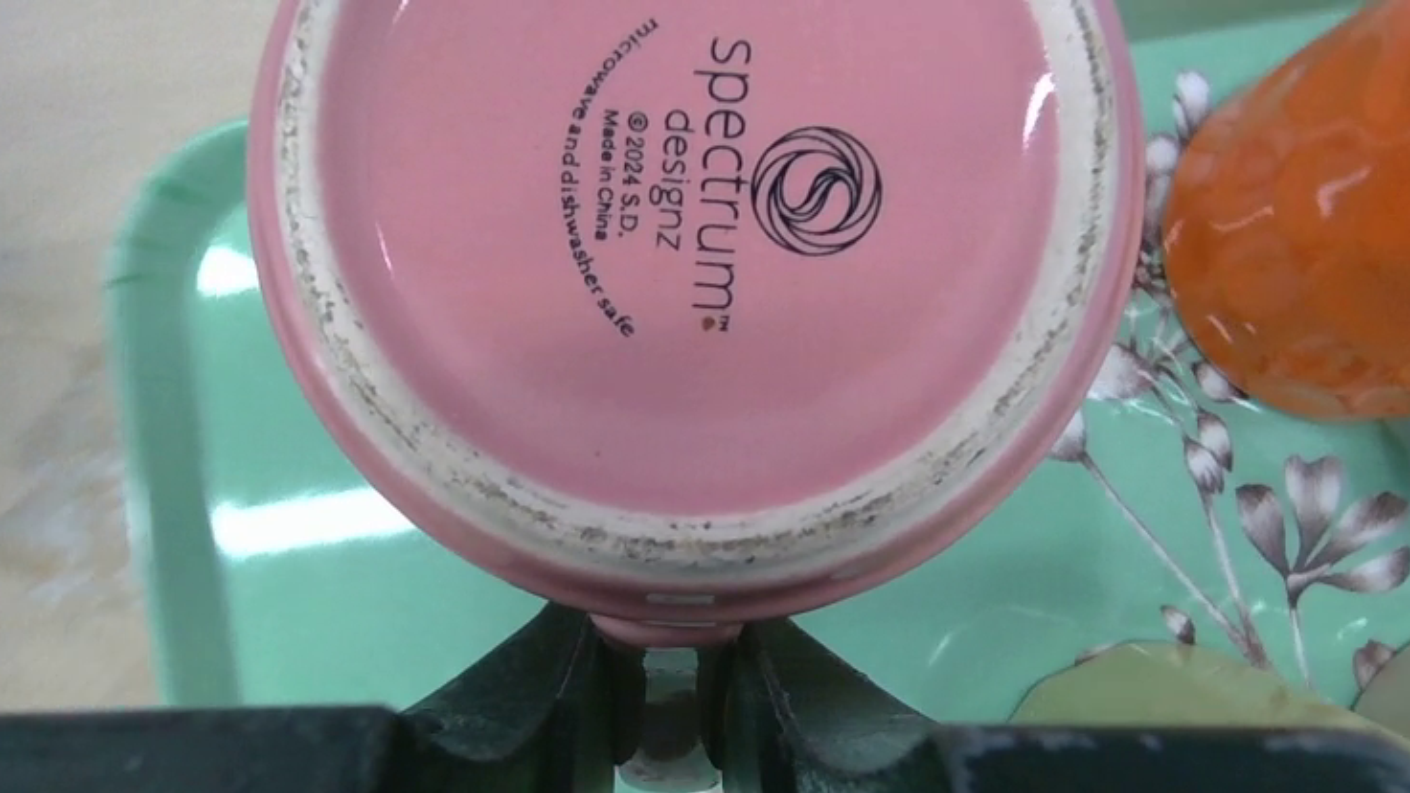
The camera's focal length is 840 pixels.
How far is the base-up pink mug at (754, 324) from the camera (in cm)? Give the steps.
Actual size ≈ 8.3 cm
Endpoints: (274, 324), (1115, 324)
Size in pixels = 1115 − 274 = 841 px
Distance from the camera = focal length × actual size / size in pixels = 840 × 8.3 / 841 = 8.3 cm
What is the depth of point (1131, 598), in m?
0.204
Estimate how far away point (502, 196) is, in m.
0.083
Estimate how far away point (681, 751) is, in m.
0.118
